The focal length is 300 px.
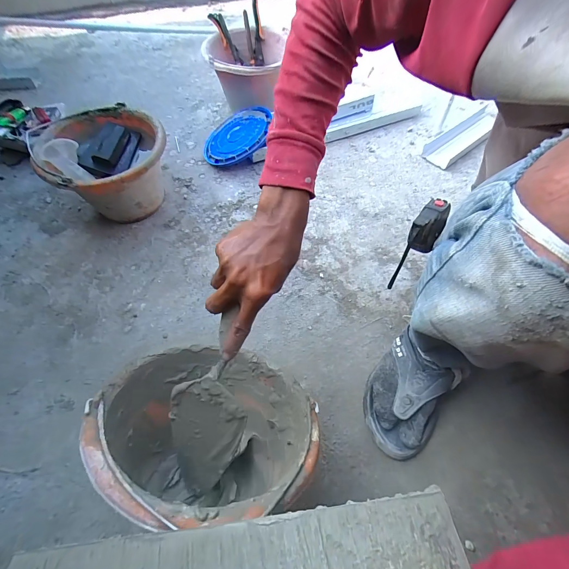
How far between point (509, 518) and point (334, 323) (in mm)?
370

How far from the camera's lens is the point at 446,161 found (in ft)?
2.729

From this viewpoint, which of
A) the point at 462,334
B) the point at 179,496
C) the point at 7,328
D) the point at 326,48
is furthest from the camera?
the point at 7,328

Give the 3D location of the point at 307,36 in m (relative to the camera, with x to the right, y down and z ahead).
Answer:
(0.022, -0.239, 0.292)

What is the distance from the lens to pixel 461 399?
48.9cm

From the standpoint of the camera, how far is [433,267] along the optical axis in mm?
252

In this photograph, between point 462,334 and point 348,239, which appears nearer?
point 462,334

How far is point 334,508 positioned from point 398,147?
876 mm

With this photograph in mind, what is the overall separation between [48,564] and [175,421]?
0.158m

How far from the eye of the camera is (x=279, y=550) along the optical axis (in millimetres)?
180

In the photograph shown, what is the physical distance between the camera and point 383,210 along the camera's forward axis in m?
0.716

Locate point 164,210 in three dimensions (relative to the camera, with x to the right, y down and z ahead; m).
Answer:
(-0.291, -0.180, 0.732)

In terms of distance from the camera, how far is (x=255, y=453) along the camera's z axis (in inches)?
17.34

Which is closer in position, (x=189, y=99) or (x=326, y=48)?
(x=326, y=48)

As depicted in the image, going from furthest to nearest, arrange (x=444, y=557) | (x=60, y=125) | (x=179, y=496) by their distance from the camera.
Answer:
(x=60, y=125), (x=179, y=496), (x=444, y=557)

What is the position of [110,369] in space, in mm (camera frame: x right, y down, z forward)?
(-313, 152, 545)

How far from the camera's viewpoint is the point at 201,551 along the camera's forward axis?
0.190m

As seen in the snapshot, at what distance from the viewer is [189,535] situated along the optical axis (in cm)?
19.7

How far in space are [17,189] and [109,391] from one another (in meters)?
0.759

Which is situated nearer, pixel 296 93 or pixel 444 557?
pixel 444 557

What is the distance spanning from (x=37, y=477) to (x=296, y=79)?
654mm

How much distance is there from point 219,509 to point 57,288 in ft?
1.945

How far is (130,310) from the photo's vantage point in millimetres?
605
